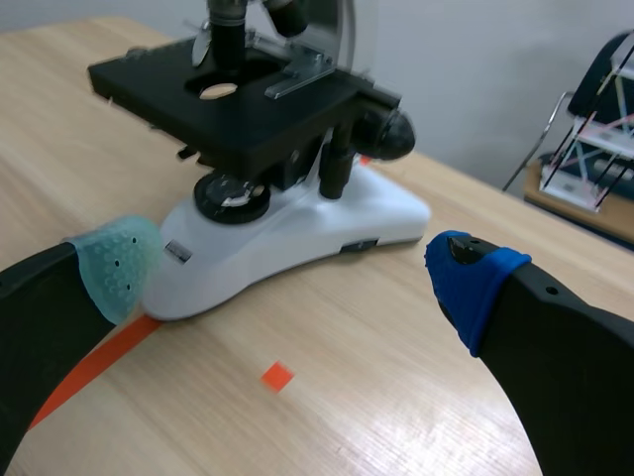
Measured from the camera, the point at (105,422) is 0.269 m away.
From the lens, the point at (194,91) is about 0.248 m away.
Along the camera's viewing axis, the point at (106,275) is 0.100 m out.
